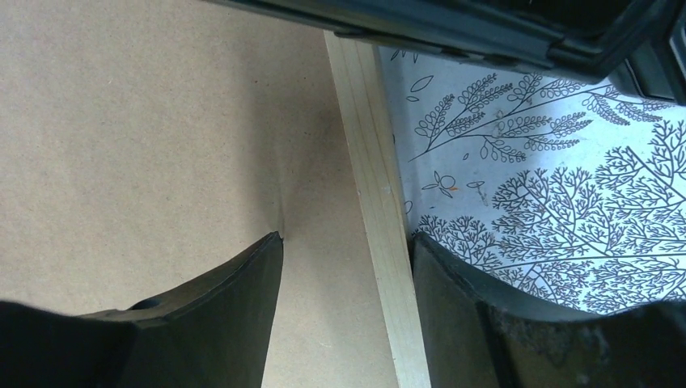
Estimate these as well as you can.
What's the distance from my viewpoint to the spot at (288, 40)? Answer in inches. Reply in plain English.
The spot at (288, 40) sits about 5.1 inches away.
Say the depth of the leafy cloth located at (566, 203). Answer in inches. Reply in plain English.
Roughly 5.3 inches.
Which is closer: the spot at (96, 230), the spot at (455, 363)? Reply in plain English.
The spot at (455, 363) is closer.
Which has the lower depth value, the spot at (328, 363) or the spot at (299, 49)? Reply in plain English.
The spot at (299, 49), I think.
